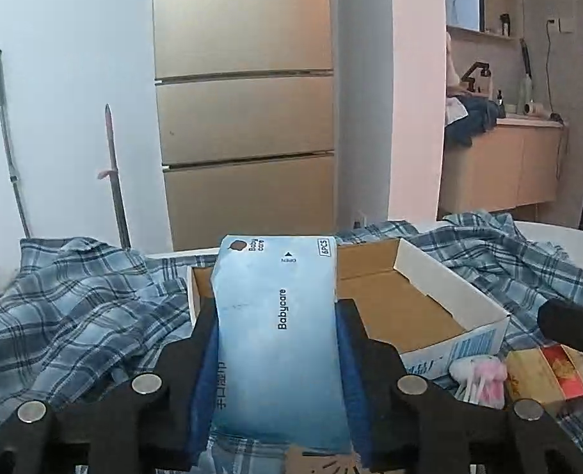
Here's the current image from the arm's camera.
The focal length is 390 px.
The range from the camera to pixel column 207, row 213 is 114.9 cm.
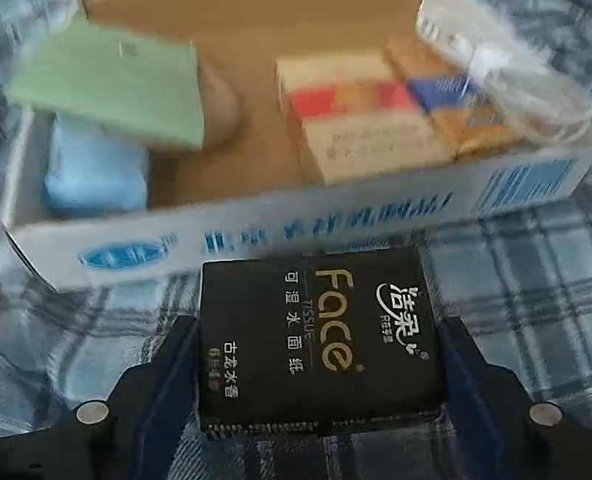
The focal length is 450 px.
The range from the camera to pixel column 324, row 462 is 12.5 cm.
